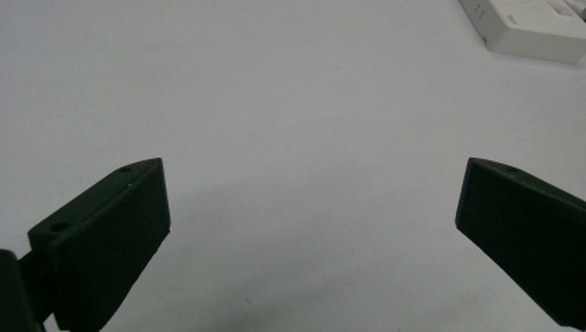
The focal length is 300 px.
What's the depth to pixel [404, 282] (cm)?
13.6 cm

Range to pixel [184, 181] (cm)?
14.9 cm

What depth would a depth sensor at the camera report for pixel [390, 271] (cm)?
13.8 cm

